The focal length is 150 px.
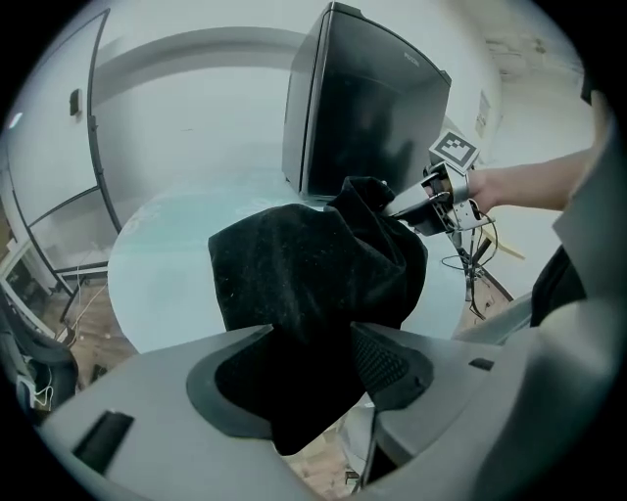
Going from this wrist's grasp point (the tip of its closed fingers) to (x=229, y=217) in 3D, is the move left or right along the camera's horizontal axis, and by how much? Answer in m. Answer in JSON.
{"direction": "left", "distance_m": 0.179}

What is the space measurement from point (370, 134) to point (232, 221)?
1.144 ft

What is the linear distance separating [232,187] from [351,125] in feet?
1.28

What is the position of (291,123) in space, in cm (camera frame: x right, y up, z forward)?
(-6.3, 36.9, 34.9)

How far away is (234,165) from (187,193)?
17.93 inches

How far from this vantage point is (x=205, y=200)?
33.6 centimetres

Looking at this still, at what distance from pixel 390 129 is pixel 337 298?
1.290ft

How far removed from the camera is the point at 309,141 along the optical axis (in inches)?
10.09

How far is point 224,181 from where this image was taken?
478 mm

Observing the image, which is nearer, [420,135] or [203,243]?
[203,243]

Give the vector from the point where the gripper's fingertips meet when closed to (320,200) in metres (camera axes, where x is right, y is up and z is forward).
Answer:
(0.011, 0.177, 0.238)

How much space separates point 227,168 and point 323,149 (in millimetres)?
716

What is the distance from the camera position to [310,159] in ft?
0.91

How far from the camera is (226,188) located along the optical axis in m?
0.42

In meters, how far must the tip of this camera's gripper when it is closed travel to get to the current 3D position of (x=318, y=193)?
0.29

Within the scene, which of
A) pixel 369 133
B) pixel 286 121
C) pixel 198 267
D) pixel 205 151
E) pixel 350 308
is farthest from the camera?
pixel 205 151

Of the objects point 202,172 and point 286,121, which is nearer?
point 286,121

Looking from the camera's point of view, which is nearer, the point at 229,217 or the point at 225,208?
the point at 229,217

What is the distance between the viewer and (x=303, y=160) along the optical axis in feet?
0.96

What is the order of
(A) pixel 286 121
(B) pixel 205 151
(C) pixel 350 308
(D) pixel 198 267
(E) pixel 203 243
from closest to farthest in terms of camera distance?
(C) pixel 350 308 → (D) pixel 198 267 → (E) pixel 203 243 → (A) pixel 286 121 → (B) pixel 205 151

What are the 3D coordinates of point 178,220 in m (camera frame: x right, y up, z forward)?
(-0.287, 0.064, 0.249)

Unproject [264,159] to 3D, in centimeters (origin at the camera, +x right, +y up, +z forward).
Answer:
(-27.9, 52.4, 74.1)

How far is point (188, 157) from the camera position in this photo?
23.06 inches

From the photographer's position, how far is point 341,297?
0.309ft

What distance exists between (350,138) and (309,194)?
0.500ft

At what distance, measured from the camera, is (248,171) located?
62.4 centimetres
